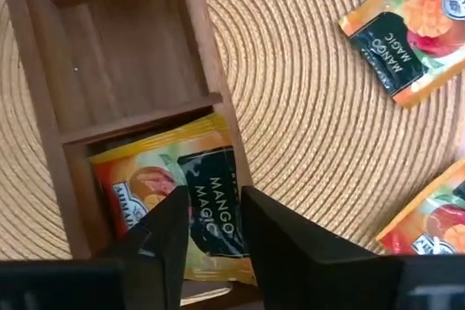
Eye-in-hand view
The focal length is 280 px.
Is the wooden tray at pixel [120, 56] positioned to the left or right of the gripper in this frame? left
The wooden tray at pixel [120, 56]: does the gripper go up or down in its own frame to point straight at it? up
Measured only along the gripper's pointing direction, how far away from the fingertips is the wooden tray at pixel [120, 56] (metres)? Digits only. 0.077
